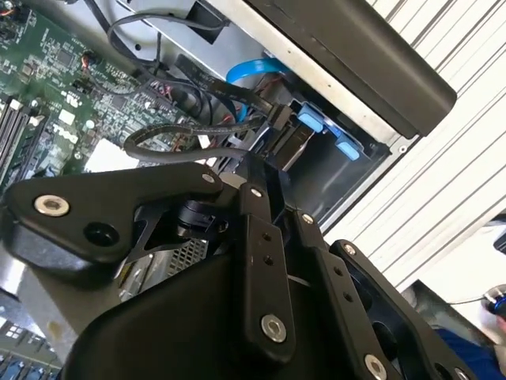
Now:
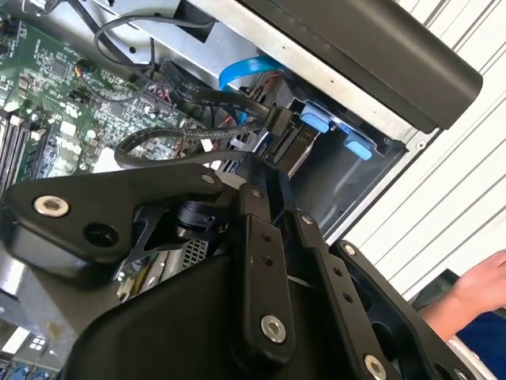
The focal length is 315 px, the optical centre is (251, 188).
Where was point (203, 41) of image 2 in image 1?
[211, 43]
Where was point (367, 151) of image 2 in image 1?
[355, 152]
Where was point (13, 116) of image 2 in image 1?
[13, 100]
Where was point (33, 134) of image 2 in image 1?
[32, 119]
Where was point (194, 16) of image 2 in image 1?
[205, 19]
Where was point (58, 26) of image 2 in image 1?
[67, 18]
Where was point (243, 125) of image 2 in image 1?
[243, 123]
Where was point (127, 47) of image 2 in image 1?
[133, 44]
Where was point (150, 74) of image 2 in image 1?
[154, 71]
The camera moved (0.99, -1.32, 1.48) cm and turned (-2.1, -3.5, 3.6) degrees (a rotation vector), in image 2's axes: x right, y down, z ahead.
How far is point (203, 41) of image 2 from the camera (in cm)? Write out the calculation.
In image 1: (211, 43)
Lens distortion: small
With the camera's turn undone = (211, 43) rotated by (2.1, 3.5, -3.6) degrees = (220, 32)
Shift in x = 220 - 203 = 17 px
Pixels from centre = 220 - 251 = -31 px
Depth = (focal length * move right - pixels from centre * move ahead) / shift = (315 * 0.99 - (-31) * 1.48) / 17 = (311.85 - (-45.88)) / 17 = 357.73 / 17 = 21.0 cm
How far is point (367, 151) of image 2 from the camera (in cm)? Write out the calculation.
In image 1: (355, 152)
Lens distortion: small
With the camera's turn undone = (355, 152) rotated by (2.1, 3.5, -3.6) degrees = (374, 132)
Shift in y = 132 - 151 = -19 px
Pixels from centre = 132 - 188 = -56 px
Depth = (focal length * move down - pixels from centre * move ahead) / shift = (315 * (-1.32) - (-56) * 1.48) / (-19) = (-415.8 - (-82.88)) / (-19) = -332.92 / (-19) = 17.5 cm
